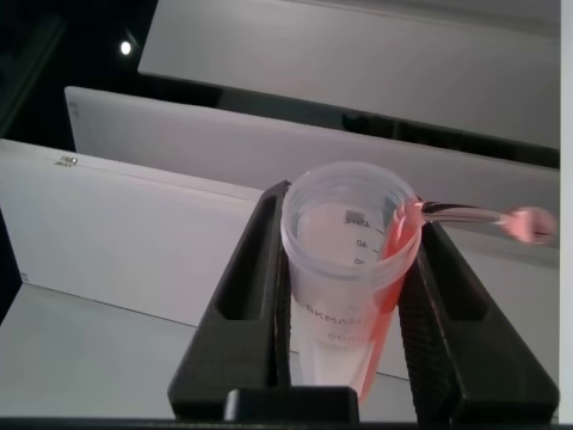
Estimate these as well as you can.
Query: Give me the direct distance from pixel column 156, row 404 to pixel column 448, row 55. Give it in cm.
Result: 148.9
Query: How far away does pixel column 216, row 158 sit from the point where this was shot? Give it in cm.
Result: 113.8
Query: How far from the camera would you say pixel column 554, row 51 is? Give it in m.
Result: 1.353
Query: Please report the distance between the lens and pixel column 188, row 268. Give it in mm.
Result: 1004
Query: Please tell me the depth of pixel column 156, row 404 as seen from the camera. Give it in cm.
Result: 102.0
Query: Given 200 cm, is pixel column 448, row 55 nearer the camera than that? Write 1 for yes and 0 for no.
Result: 1
